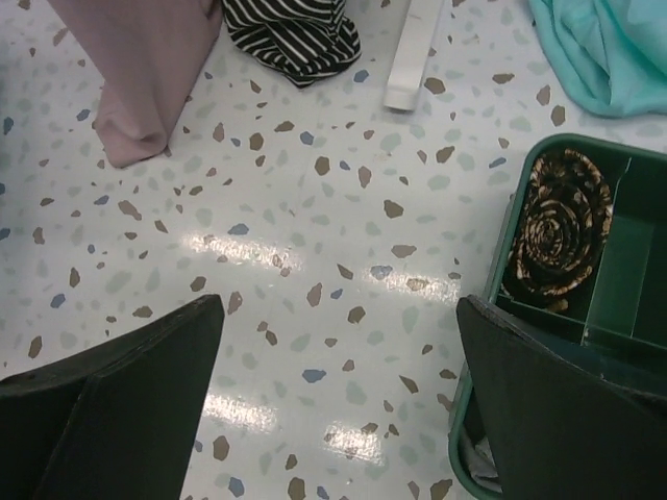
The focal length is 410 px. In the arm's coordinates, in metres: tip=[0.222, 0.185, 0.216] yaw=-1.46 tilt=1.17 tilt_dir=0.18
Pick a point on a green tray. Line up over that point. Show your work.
Green tray: pixel (615, 317)
Where the gripper would land: (378, 347)
Error right in the image ≈ 0.184 m
Error up in the image ≈ 0.021 m
Image right, in the arm's axes = (cos(yaw), sin(yaw)) = (cos(-1.46), sin(-1.46)) = (0.111, -0.994)
Image up, in the arm's axes = (-sin(yaw), cos(yaw)) = (0.994, 0.111)
Move = error right × image right + error up × image up = 0.184 × (0.111, -0.994) + 0.021 × (0.994, 0.111) = (0.041, -0.181) m
Target = tip + move = (0.222, 0.185) + (0.041, -0.181) = (0.263, 0.004) m
Length of the move = √(0.041² + (-0.181)²) = 0.186 m
Lined up before the move (within 0.02 m)? 0.186 ≥ 0.02, so no
